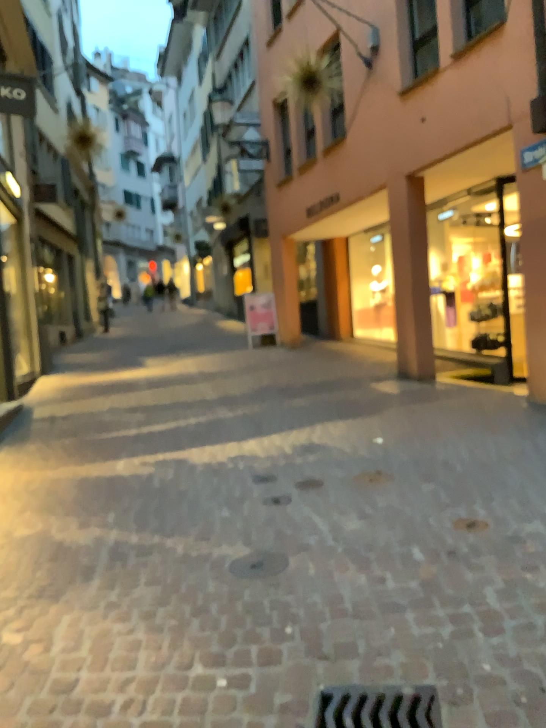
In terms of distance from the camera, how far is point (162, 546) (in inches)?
124

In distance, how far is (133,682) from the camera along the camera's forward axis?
2.07 m

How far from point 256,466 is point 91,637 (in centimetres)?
219

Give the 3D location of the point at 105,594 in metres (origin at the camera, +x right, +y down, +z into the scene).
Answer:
(-0.72, 1.03, 2.66)

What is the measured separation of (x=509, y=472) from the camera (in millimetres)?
3906

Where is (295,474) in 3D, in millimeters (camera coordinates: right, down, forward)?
(164, 811, 4195)

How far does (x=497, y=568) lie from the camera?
2.68 metres

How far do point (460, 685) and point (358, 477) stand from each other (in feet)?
6.98

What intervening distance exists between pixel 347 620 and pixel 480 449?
2.37 metres

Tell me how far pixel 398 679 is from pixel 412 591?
575 mm

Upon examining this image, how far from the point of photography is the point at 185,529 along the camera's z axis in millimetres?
3357

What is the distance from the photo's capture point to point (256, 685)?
2033mm

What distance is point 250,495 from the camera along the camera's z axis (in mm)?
3852

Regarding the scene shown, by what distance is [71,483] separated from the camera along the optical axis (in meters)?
4.27

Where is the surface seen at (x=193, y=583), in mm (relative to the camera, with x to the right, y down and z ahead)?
(-348, 1009, 2732)

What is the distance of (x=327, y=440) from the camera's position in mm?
4926
